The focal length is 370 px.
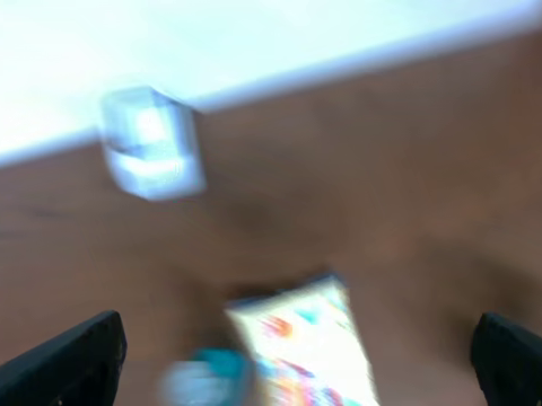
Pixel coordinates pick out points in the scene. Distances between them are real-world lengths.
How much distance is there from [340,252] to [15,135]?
473mm

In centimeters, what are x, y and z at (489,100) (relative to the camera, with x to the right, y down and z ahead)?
(38.2, -17.9, 61.4)

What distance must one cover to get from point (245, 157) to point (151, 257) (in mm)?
194

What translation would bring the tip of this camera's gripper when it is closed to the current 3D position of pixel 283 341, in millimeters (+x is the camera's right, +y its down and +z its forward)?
(9, 111, 288)

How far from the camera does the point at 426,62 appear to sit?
0.66 m

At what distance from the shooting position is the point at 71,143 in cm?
56.3

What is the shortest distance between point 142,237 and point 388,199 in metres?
0.34

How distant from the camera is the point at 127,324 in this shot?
437mm

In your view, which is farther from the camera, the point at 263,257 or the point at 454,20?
the point at 454,20

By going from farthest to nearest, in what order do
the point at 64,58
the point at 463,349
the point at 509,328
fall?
the point at 64,58
the point at 463,349
the point at 509,328

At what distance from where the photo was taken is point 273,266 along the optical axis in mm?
470

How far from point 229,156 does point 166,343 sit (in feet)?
0.89

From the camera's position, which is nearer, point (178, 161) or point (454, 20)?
point (178, 161)

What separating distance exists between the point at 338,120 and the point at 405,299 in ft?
0.98

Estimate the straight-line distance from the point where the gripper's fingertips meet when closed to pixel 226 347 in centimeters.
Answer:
35.9

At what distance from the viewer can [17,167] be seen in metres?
0.54

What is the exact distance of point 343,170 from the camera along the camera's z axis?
0.54 metres

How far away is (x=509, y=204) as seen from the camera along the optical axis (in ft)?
1.68

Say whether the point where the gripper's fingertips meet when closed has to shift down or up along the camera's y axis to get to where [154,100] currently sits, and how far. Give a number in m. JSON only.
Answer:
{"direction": "up", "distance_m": 0.168}

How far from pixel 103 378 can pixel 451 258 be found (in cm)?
47.3

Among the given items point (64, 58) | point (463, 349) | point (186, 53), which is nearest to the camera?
point (463, 349)

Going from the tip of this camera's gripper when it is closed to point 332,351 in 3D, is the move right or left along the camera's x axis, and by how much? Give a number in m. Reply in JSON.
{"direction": "right", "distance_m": 0.061}

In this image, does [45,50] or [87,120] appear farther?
[87,120]

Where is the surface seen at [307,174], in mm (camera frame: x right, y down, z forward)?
(54, -42, 538)

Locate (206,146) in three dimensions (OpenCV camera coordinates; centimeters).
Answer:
(-9.7, -8.6, 56.3)

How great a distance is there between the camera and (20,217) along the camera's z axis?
19.84 inches

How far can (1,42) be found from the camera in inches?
16.65
